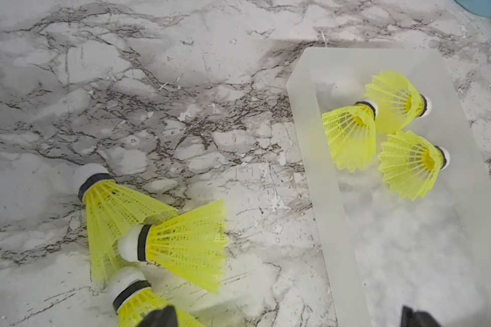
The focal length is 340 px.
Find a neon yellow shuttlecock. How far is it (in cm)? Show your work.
Location: (414, 160)
Edges: (391, 190), (425, 139)
Apparent size = √((425 − 391)² + (190 − 139)²) = 61 px
Real size ≈ 5.8 cm
Distance from the camera = focal length × real size ÷ apparent size = 340 × 5.8 ÷ 61 = 32.3 cm
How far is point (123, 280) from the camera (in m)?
0.237
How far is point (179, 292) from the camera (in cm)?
26.4
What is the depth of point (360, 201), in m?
0.343
